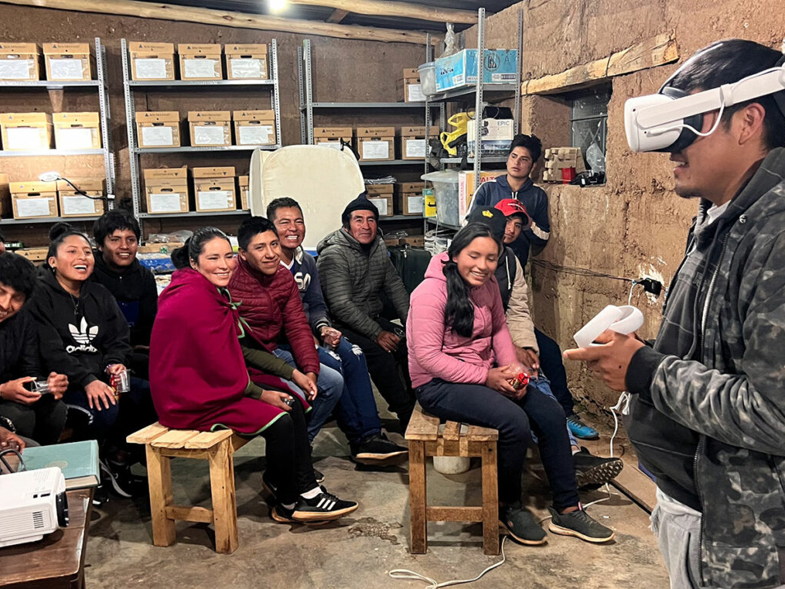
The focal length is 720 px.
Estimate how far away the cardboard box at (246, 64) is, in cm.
565.2
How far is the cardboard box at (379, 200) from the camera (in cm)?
618.4
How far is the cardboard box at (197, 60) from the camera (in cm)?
555.1
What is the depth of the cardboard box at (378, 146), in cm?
609.8
